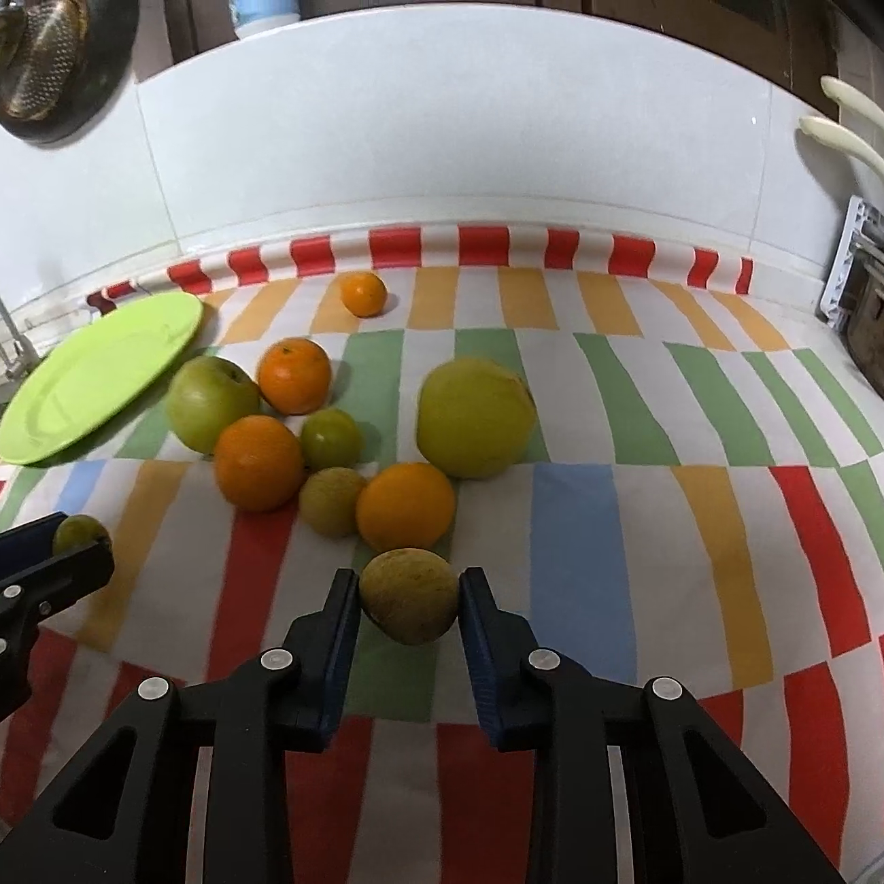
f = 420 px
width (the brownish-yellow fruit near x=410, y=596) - 1.1 inches
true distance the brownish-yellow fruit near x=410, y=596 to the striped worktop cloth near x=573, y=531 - 3.3 inches
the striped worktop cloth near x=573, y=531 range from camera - 6.2 inches
